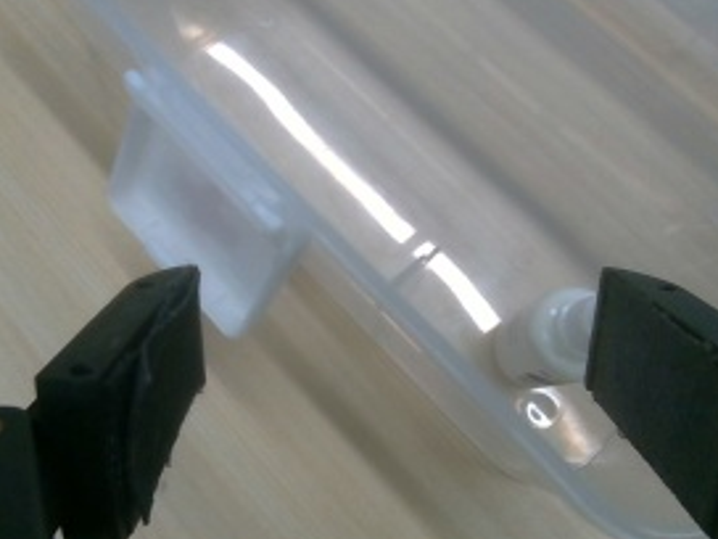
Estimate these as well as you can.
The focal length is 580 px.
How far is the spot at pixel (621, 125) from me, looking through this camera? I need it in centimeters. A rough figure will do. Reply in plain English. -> The spot at pixel (621, 125) has a depth from the camera of 26 cm.
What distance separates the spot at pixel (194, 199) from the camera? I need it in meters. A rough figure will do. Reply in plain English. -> Along the camera's viewing axis, the spot at pixel (194, 199) is 0.18 m out.
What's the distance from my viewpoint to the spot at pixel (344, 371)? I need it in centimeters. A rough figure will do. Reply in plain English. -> Seen from the camera, the spot at pixel (344, 371) lies at a depth of 23 cm.
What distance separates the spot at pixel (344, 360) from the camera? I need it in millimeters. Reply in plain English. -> The z-distance from the camera to the spot at pixel (344, 360) is 234 mm.
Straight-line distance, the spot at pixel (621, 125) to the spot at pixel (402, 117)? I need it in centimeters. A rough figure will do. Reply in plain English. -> A string stretched from the spot at pixel (621, 125) to the spot at pixel (402, 117) would measure 10 cm.
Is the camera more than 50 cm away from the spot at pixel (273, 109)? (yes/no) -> no
